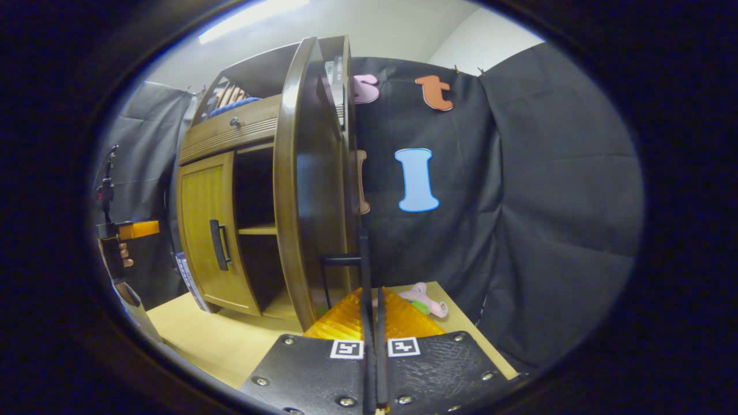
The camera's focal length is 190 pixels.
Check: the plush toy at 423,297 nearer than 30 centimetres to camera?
No.
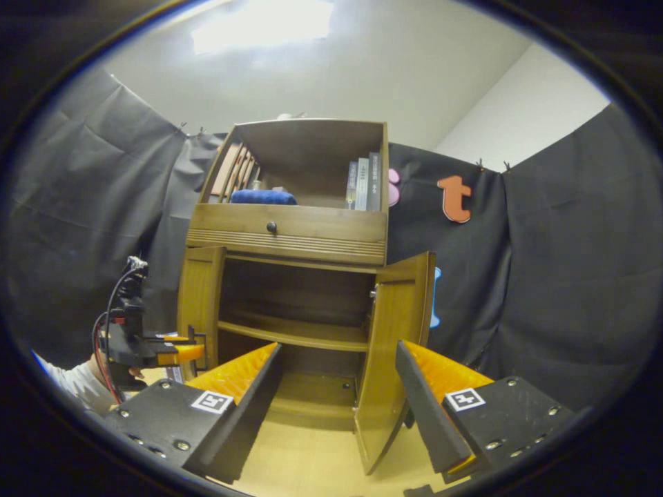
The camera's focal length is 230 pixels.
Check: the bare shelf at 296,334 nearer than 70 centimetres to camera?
Yes.
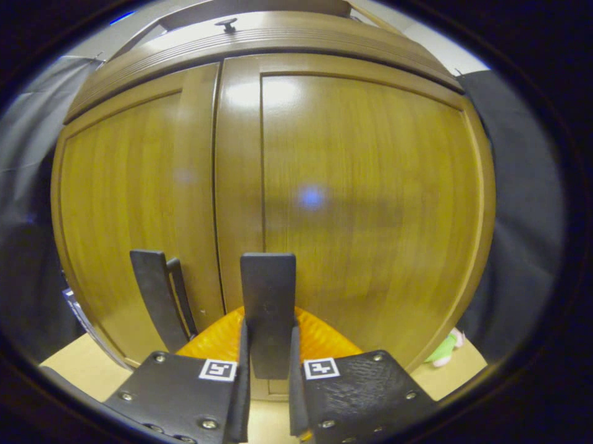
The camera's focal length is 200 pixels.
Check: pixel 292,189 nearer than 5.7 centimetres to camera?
No.
